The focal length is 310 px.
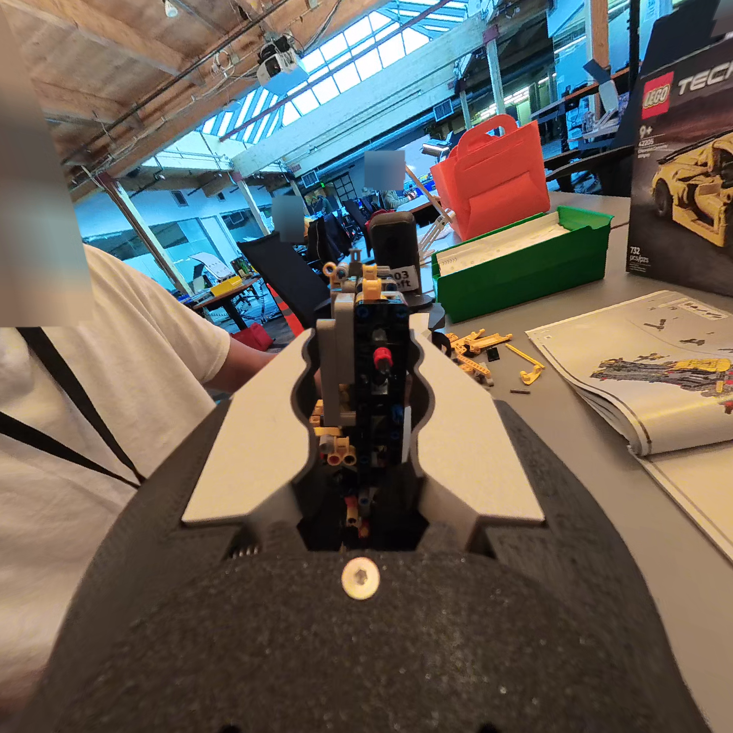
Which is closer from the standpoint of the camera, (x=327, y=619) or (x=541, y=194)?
(x=327, y=619)

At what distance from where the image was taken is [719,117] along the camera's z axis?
1.085 feet

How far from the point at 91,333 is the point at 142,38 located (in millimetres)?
5117

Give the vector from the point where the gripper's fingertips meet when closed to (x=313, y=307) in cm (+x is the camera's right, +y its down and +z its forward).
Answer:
(-23.1, -24.3, 118.5)

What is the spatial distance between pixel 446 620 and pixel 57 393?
38.9cm

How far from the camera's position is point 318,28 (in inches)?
151.91

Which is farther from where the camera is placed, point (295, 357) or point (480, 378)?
point (480, 378)

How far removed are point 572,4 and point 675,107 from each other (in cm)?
702.8

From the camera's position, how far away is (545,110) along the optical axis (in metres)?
3.53

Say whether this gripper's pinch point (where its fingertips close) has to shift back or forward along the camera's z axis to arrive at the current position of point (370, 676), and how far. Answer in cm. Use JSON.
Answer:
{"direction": "back", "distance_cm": 11.2}

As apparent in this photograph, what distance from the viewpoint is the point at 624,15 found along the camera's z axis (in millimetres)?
4097

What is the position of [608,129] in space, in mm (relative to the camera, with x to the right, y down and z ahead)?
(2047, -1999, 2599)

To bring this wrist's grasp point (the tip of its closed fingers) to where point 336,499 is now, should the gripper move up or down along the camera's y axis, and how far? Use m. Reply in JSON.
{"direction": "down", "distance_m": 0.088}

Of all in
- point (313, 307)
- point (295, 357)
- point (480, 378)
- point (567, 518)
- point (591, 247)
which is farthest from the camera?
point (313, 307)

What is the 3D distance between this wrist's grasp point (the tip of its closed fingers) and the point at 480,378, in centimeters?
32.2

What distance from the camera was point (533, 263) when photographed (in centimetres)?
52.7

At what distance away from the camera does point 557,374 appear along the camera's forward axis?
1.259ft

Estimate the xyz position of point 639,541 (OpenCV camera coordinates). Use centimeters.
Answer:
(19.0, 12.2, 21.4)

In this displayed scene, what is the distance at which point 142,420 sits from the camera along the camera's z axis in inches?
13.72

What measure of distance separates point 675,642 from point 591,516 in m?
0.21

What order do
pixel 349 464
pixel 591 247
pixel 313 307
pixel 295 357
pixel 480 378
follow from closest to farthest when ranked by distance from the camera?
pixel 295 357
pixel 349 464
pixel 480 378
pixel 591 247
pixel 313 307

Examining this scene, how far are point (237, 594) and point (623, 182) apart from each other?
1319 millimetres

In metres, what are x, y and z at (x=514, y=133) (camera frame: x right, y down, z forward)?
(0.429, -0.675, 0.892)

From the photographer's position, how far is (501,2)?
471.8cm

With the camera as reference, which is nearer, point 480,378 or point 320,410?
point 320,410

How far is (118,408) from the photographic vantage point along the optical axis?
0.33 metres

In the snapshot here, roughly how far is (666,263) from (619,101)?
11.175ft
